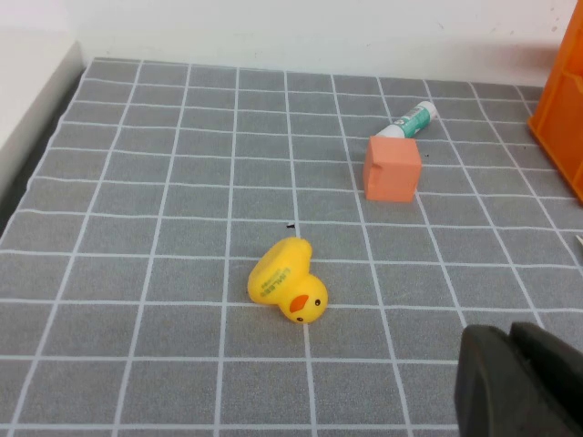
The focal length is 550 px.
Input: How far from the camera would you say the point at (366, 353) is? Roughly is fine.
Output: 13 inches
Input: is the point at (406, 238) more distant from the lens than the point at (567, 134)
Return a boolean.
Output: False
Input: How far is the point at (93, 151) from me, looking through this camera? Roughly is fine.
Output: 18 inches
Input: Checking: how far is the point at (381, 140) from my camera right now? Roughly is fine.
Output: 17 inches
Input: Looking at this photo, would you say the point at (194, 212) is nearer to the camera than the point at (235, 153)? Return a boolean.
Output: True
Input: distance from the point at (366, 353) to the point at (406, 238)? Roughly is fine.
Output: 4 inches
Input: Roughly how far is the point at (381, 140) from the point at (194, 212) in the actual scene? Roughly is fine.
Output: 6 inches
